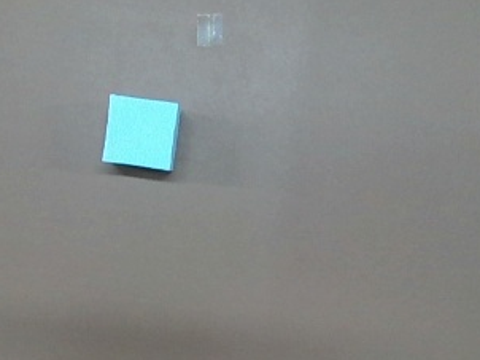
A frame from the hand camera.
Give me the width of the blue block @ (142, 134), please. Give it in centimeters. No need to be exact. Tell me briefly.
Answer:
The real-world width of the blue block @ (142, 134) is close to 6 centimeters.
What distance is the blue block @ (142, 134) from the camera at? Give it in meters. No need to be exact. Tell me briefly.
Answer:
From the viewpoint of this photo, the blue block @ (142, 134) is 0.56 meters away.
